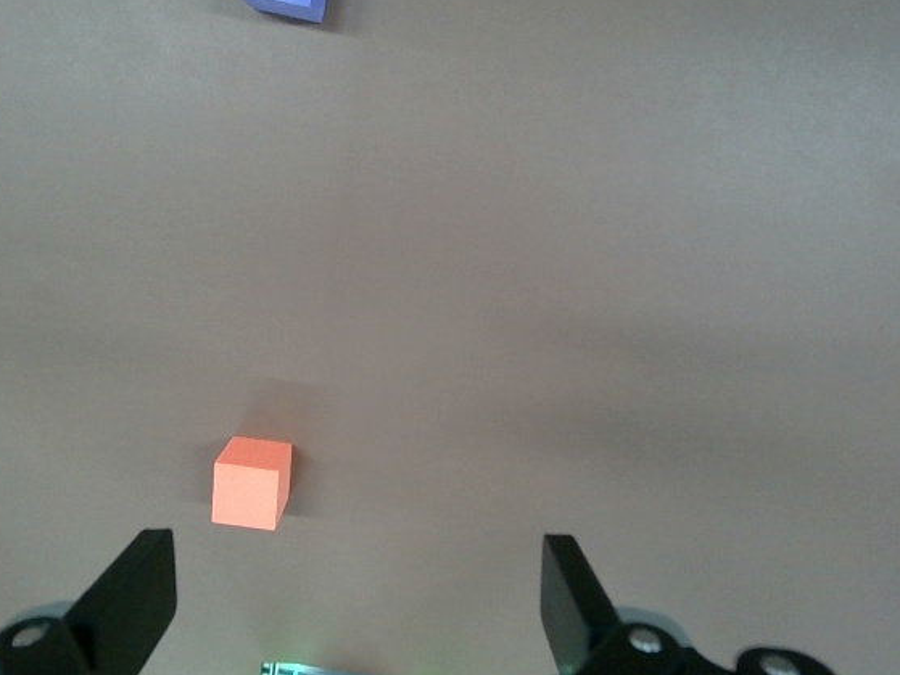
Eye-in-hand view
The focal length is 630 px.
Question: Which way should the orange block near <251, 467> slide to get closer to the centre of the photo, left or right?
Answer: right

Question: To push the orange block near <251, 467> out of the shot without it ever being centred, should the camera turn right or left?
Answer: right

